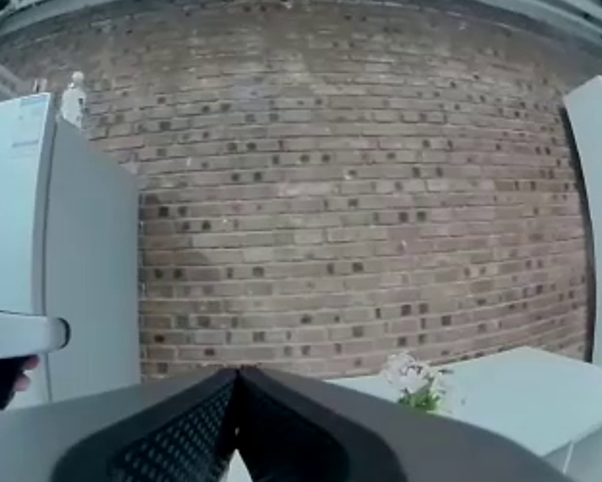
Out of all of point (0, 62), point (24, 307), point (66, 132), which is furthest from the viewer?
point (0, 62)

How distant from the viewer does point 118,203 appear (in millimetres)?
733

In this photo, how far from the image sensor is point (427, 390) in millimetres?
611

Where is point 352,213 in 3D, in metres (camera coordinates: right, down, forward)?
(0.188, -0.101, 1.075)

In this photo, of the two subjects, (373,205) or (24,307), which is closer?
(24,307)

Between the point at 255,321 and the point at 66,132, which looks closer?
the point at 66,132

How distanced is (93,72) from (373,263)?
1.45m

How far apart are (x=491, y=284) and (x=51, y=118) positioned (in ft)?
4.95

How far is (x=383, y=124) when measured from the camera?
1.12 metres

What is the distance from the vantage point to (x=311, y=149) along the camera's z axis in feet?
3.52

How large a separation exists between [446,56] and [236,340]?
152.9cm

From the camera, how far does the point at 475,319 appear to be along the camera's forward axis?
1.11 m

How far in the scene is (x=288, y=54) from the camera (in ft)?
3.58

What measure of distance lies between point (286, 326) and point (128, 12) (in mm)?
1610

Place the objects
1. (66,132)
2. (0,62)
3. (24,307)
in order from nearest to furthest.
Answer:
(24,307) < (66,132) < (0,62)

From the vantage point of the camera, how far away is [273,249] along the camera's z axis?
1.03 m

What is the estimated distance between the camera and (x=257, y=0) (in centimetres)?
110.0

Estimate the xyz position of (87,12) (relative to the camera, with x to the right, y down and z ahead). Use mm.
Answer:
(-1037, -1195, 982)

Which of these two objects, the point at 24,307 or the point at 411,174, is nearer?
the point at 24,307

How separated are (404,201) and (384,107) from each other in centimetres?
39.2

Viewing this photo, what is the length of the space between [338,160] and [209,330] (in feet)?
2.56

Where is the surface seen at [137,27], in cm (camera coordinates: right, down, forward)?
(-71.4, -100.3, 101.2)

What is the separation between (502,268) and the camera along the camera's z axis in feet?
3.76
